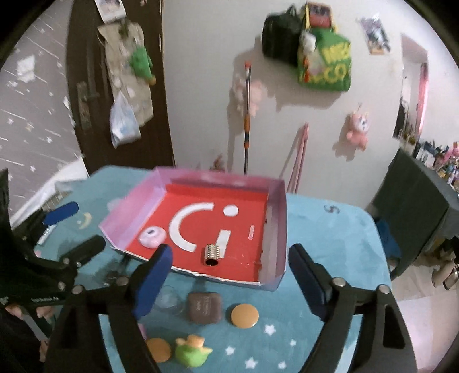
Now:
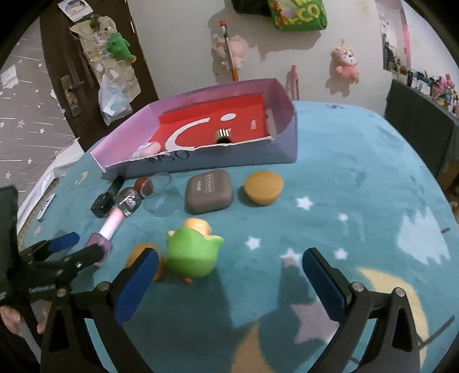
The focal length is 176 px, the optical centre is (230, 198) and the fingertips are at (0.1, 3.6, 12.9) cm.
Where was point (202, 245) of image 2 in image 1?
[200, 356]
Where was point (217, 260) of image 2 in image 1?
[205, 361]
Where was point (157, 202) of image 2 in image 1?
[162, 298]
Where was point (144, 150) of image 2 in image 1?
[151, 239]
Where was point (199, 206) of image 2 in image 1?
[197, 321]
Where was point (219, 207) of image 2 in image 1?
[211, 323]
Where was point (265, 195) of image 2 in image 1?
[244, 326]
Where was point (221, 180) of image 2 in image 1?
[215, 305]
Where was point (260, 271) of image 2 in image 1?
[230, 367]
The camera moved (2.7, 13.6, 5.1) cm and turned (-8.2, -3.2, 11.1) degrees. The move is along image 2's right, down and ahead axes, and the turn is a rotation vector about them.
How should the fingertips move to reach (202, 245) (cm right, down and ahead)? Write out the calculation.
Match in image 1: (200, 356)
Lens distortion: too large to triangulate
Depth by eye: about 12.1 cm
Right of the camera = (x - centre x) * depth / focal length = (202 - 230) * 12.1 / 176 = -1.9 cm
Down from the camera = (y - centre y) * depth / focal length = (245 - 198) * 12.1 / 176 = 3.2 cm
Offset = (right, down, depth) - fingertips = (-1.9, 3.2, 12.1) - (0.1, 3.6, 12.9) = (-2.0, -0.4, -0.8) cm
Between the fingers? maybe
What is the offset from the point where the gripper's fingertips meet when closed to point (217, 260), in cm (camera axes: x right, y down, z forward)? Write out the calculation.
Match in image 1: (205, 361)
Lens distortion: too large to triangulate
Depth by eye: about 13.9 cm
Right of the camera: about -1.1 cm
Down from the camera: about 5.1 cm
Offset = (right, down, depth) - fingertips = (-1.1, 5.1, 13.9) - (0.1, 3.6, 12.9) = (-1.2, 1.5, 1.0) cm
Between the fingers? maybe
